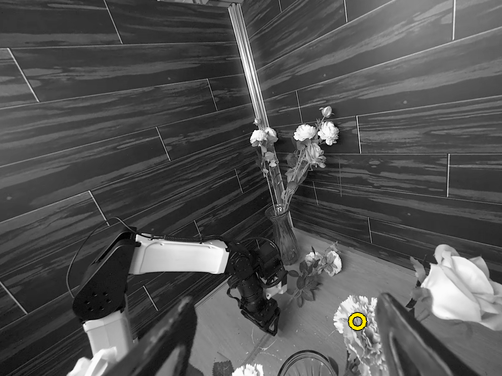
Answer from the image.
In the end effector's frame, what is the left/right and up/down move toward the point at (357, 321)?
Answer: 3.0 inches to the right and 4.8 inches down
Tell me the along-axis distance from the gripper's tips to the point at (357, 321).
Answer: 2.8 inches
